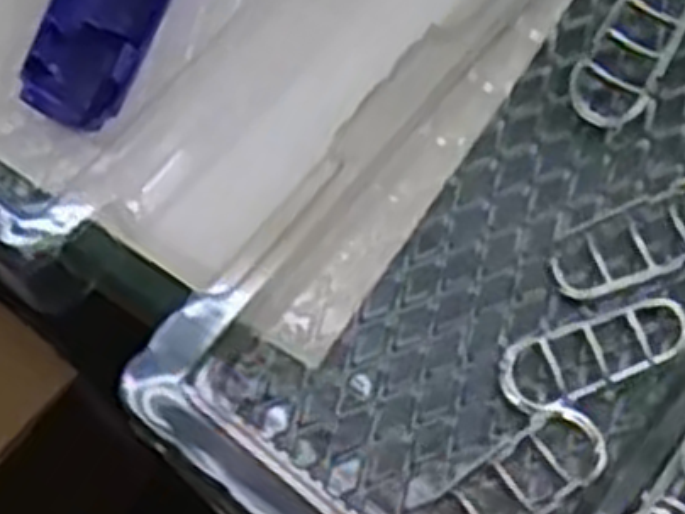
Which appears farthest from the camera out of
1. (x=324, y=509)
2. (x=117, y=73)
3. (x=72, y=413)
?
(x=72, y=413)

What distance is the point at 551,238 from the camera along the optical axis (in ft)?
1.183

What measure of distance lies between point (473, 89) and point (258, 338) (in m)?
0.097

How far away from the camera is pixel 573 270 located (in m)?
0.360

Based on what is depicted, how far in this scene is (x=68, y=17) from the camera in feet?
1.246

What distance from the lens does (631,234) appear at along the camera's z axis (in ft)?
1.175

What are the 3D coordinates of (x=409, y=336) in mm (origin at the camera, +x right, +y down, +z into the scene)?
(19, 22, 357)

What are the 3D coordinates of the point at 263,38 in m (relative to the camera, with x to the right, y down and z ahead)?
(-0.024, -0.066, 0.384)

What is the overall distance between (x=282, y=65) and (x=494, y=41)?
0.064 m

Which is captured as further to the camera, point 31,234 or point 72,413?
point 72,413

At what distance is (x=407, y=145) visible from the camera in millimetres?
364

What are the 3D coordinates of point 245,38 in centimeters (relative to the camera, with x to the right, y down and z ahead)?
(-2.9, -6.6, 38.3)

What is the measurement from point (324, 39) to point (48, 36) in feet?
0.271

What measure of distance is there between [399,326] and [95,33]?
12.8 centimetres

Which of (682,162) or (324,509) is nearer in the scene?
(324,509)

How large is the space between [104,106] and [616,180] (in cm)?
14.9

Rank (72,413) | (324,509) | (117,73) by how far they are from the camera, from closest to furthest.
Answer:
(324,509) < (117,73) < (72,413)

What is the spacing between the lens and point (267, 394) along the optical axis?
35.1 cm

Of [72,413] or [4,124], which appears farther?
[72,413]

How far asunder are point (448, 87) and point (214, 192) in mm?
75

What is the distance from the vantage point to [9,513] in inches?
21.04

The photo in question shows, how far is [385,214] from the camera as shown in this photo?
1.188ft

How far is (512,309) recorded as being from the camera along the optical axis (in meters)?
0.357
